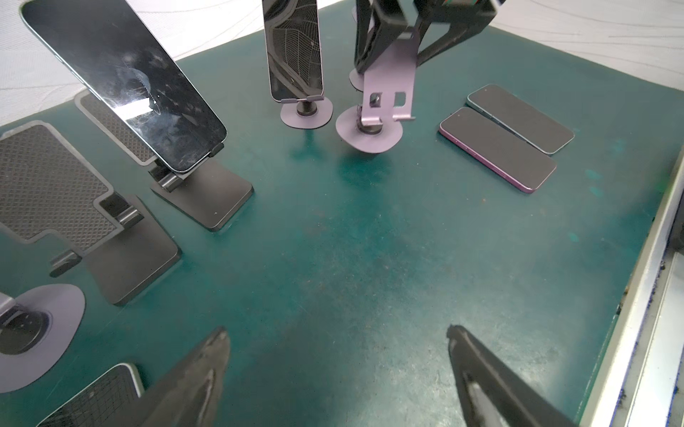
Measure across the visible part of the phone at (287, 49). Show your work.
True size ~ 7.0 cm
Endpoints: (266, 51), (320, 47)
Size in the image = sqrt((320 - 266)**2 + (51 - 47)**2) = 54 px
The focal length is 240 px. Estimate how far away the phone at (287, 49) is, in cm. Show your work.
Depth = focal length * true size / size in the image = 240 * 7.0 / 54 = 31.1 cm
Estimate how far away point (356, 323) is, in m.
0.220
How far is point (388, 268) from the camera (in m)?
0.248
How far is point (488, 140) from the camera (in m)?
0.337
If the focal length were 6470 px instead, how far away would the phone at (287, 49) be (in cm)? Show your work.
Depth = focal length * true size / size in the image = 6470 * 7.0 / 54 = 838.7 cm
